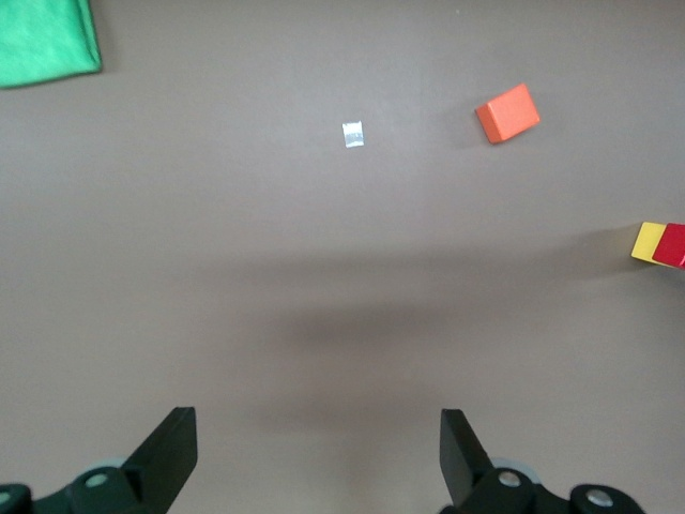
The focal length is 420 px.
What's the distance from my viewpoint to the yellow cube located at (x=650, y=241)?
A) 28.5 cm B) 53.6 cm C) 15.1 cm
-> B) 53.6 cm
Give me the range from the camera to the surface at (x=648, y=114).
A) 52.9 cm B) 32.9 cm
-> A) 52.9 cm
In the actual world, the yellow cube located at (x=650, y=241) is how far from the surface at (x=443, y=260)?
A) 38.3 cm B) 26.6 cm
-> B) 26.6 cm
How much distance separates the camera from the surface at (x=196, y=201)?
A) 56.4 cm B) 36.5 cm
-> A) 56.4 cm
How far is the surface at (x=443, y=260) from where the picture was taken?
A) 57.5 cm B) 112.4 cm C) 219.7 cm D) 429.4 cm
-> A) 57.5 cm
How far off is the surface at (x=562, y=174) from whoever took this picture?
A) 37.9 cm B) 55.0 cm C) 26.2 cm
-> B) 55.0 cm
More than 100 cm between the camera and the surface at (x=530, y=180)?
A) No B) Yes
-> A) No
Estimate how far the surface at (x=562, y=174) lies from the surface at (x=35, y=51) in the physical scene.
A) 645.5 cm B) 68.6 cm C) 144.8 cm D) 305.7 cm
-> B) 68.6 cm
